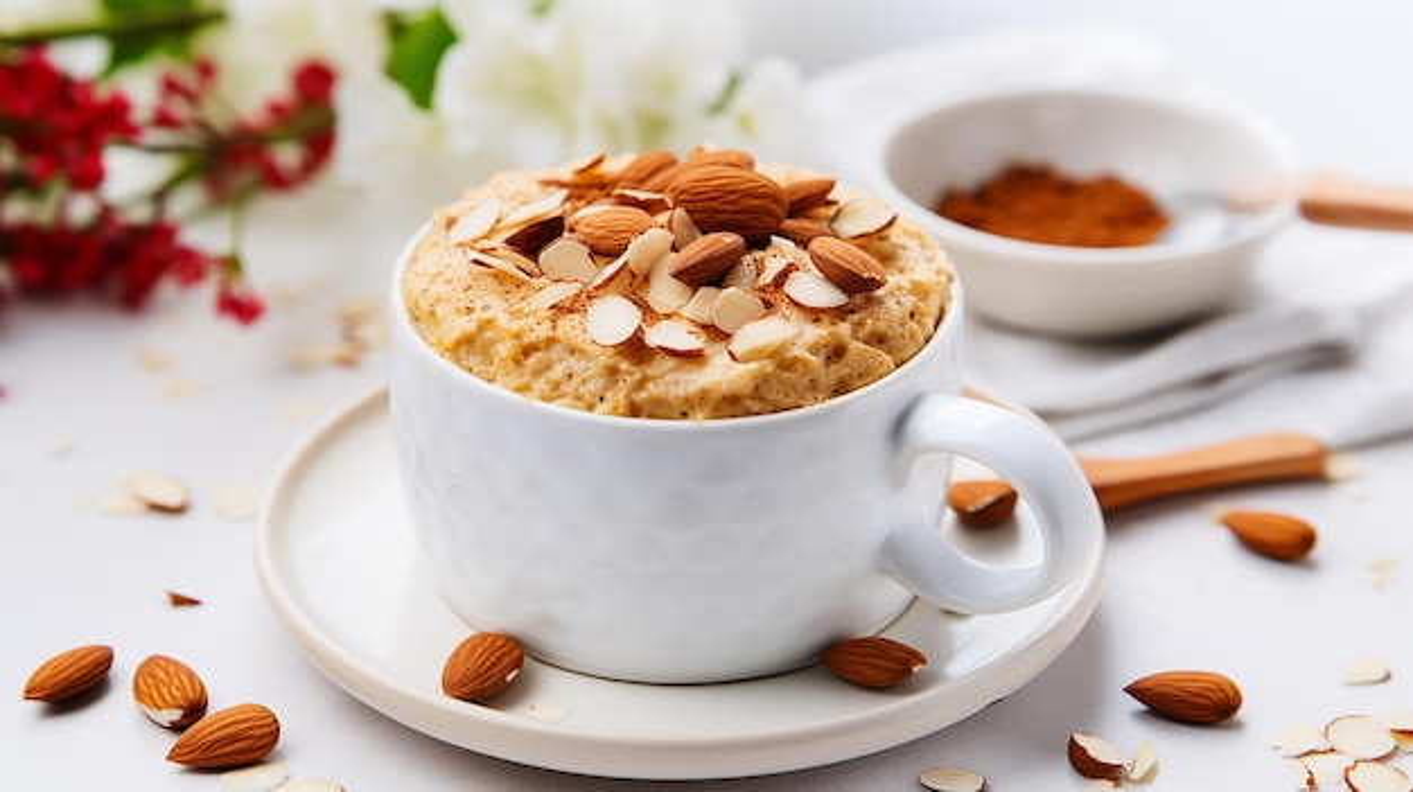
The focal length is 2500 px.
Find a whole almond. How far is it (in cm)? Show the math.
Position in the image: (730, 199)
Opposite edges: (669, 188), (784, 213)
Size in pixels = √((784 - 669)² + (213 - 188)²) = 118 px
Actual size ≈ 2.3 cm
Distance = focal length · actual size / size in pixels = 2500 · 2.3 / 118 = 48.7 cm
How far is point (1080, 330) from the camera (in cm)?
63.1
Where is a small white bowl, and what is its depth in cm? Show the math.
Position in the image: (1091, 147)
Opposite edges: (874, 179), (1289, 215)
Size in pixels = √((1289 - 874)² + (215 - 179)²) = 417 px
Actual size ≈ 11.2 cm
Distance = focal length · actual size / size in pixels = 2500 · 11.2 / 417 = 67.1 cm
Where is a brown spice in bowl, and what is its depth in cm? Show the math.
Position in the image: (1057, 208)
Opposite edges: (940, 199), (1165, 217)
Size in pixels = √((1165 - 940)² + (217 - 199)²) = 226 px
Actual size ≈ 6.0 cm
Distance = focal length · actual size / size in pixels = 2500 · 6.0 / 226 = 66.4 cm
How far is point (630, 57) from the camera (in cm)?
63.4
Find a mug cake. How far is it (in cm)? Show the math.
Position in the image: (673, 285)
Opposite edges: (402, 280), (949, 289)
Size in pixels = √((949 - 402)² + (289 - 280)²) = 547 px
Actual size ≈ 10.2 cm
Distance = focal length · actual size / size in pixels = 2500 · 10.2 / 547 = 46.6 cm
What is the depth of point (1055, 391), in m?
0.60
